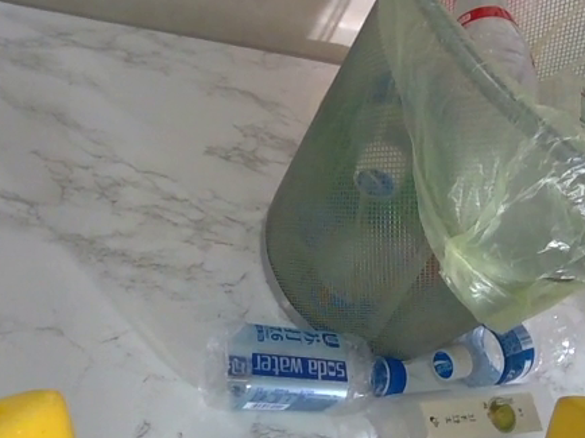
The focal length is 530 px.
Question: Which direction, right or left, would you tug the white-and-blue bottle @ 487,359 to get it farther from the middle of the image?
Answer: right

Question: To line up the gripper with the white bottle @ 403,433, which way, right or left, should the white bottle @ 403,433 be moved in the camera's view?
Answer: left

